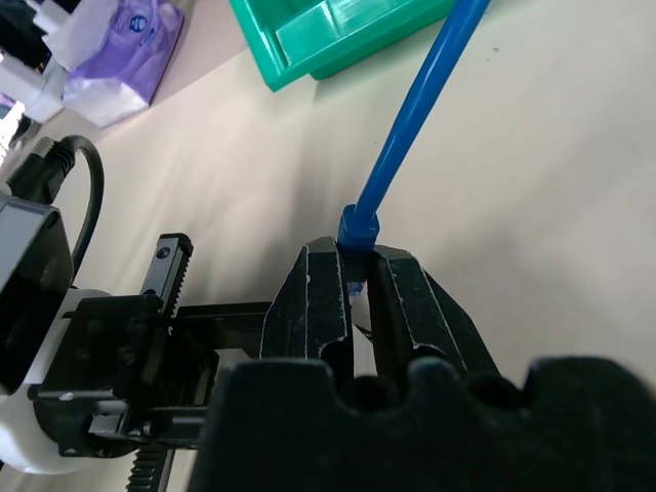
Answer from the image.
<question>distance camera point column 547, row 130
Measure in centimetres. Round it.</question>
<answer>The range from the camera to point column 547, row 130 is 14 centimetres.</answer>
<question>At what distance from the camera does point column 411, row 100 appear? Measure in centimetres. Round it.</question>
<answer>The estimated depth of point column 411, row 100 from the camera is 8 centimetres.</answer>
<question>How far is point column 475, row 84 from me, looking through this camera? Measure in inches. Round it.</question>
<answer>Point column 475, row 84 appears at a camera distance of 7 inches.</answer>
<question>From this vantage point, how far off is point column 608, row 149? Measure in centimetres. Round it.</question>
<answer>From the lens, point column 608, row 149 is about 13 centimetres away.</answer>
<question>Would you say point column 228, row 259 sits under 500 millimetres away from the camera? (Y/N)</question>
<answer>Y.</answer>
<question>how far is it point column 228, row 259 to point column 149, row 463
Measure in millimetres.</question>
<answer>As the crow flies, point column 228, row 259 to point column 149, row 463 is 105 millimetres.</answer>
